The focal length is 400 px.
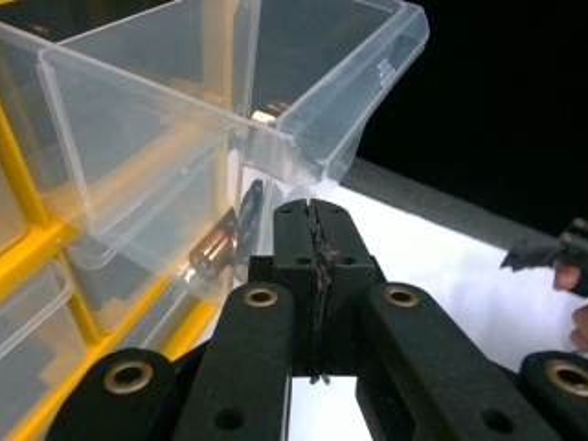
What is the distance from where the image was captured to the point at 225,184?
0.105 meters

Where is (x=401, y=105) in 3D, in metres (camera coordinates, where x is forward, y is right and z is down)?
(1.254, 0.330, -0.355)

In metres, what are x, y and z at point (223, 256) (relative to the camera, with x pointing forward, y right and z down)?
(0.119, -0.021, 0.011)

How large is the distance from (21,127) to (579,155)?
51.23 inches

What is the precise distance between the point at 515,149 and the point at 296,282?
1285mm

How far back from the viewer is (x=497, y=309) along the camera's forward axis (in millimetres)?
433

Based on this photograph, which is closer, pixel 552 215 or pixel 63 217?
pixel 63 217

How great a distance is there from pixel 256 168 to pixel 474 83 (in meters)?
1.190

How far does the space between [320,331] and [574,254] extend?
28.7cm

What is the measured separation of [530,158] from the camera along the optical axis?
1.176 metres

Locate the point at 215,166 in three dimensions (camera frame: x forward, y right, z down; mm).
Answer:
(101, -20, -14)

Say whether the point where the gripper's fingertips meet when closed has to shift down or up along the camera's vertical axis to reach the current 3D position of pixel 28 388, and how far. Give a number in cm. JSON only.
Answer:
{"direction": "down", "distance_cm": 7.3}

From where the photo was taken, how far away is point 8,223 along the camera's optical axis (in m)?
0.142

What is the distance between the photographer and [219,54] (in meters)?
0.177

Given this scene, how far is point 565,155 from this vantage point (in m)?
1.122

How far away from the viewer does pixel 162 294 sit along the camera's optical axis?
0.264 m

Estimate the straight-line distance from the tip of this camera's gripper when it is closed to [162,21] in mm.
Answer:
93

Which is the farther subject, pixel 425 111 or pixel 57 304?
pixel 425 111

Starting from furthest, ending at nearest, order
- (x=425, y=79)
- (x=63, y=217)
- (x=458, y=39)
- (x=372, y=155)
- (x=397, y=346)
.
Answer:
(x=372, y=155) > (x=425, y=79) > (x=458, y=39) > (x=63, y=217) > (x=397, y=346)

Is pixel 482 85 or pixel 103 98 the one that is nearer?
pixel 103 98

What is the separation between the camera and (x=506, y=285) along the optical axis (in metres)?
0.458

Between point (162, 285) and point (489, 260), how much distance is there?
387mm

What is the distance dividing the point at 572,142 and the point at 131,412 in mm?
1305

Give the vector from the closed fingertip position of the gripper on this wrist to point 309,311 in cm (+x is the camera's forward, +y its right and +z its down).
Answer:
(-3.2, 0.0, 1.1)

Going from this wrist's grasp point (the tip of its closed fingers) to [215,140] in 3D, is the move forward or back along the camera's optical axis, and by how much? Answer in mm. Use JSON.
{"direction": "back", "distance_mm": 20}

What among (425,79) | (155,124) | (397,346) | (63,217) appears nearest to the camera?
(397,346)

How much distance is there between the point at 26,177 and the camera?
0.449ft
